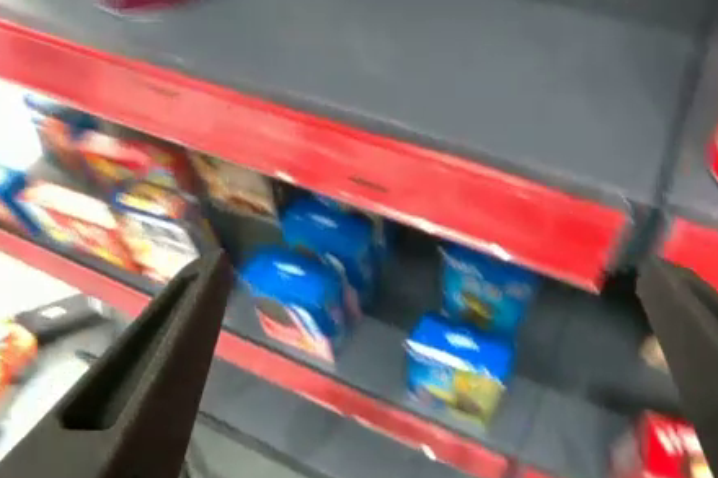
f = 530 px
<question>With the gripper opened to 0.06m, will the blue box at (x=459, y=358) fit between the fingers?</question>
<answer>no</answer>
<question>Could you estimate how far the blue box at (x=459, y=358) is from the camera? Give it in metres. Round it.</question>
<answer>0.51</answer>
